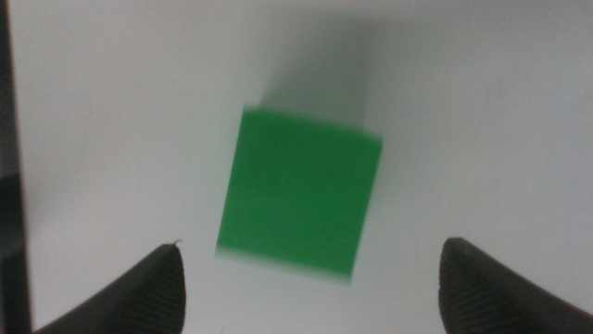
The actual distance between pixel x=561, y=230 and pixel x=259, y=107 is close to 152 millimetres.
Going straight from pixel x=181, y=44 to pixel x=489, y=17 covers 136 millimetres.
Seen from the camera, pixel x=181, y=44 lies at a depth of 183 millimetres.
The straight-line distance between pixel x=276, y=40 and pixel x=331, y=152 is 67 millimetres.
